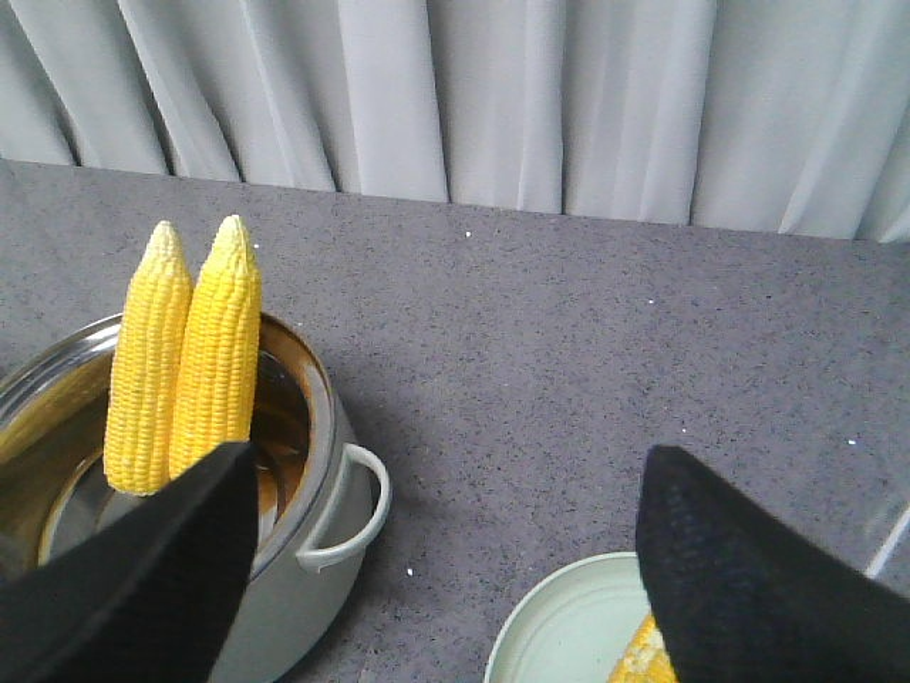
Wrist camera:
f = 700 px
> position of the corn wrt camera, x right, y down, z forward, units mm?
(-194, 22, 442)
